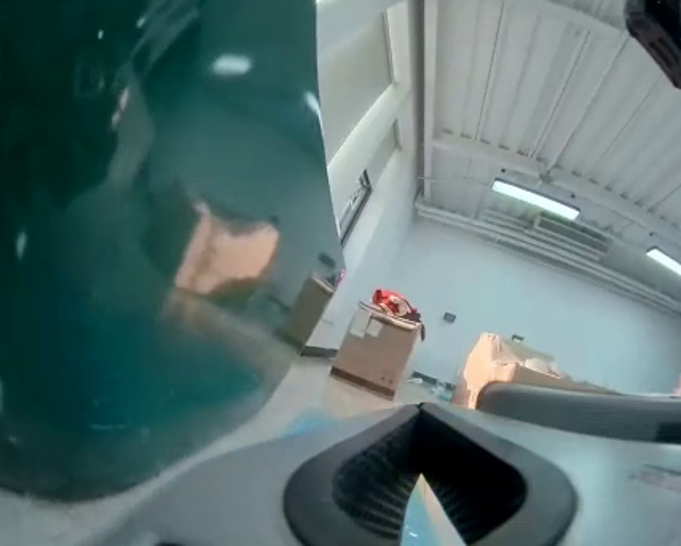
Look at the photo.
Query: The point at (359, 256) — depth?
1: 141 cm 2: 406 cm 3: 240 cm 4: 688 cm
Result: 3
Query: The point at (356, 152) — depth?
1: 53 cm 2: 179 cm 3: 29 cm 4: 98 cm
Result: 2
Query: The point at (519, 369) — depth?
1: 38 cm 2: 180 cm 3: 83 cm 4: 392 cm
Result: 3
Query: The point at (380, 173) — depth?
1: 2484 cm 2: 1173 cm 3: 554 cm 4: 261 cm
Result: 4
